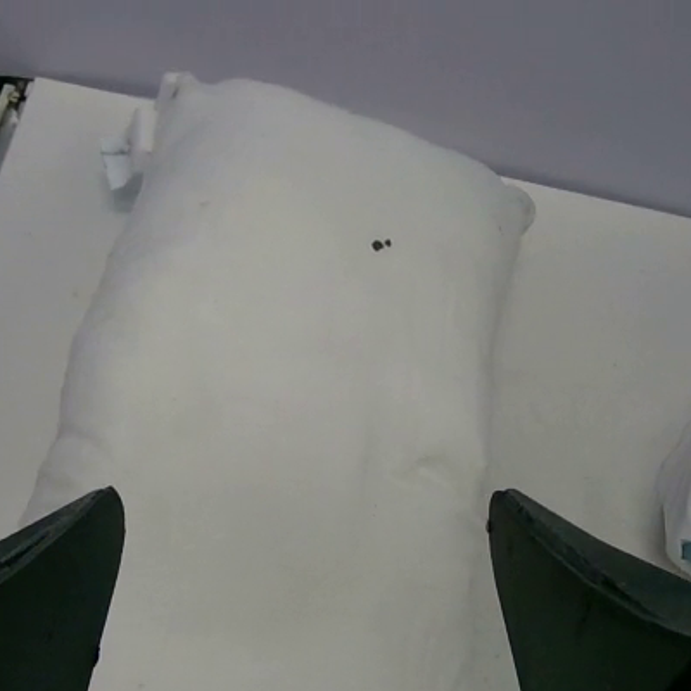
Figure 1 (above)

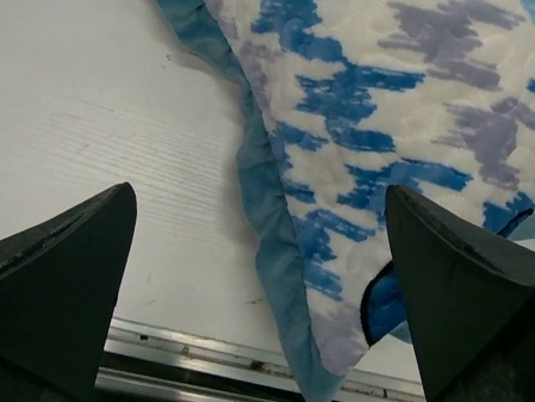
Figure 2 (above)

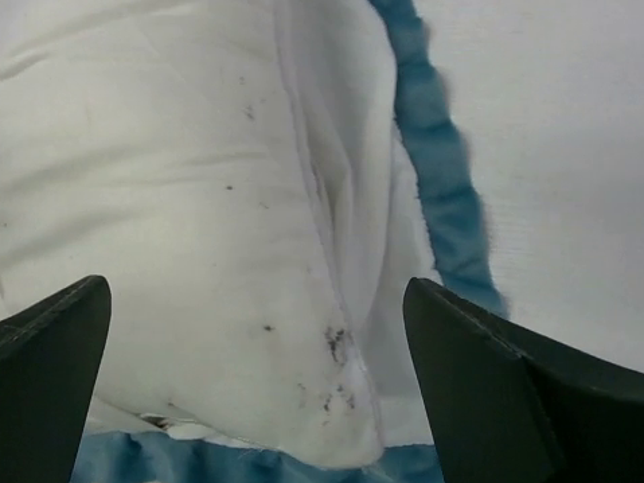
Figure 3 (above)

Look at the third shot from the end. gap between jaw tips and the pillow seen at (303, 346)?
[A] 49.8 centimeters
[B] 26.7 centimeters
B
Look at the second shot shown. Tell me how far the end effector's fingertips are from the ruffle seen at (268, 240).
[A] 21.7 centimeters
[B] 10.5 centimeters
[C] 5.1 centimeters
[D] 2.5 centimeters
A
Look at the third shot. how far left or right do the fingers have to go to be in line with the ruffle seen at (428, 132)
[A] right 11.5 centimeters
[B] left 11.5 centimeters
A
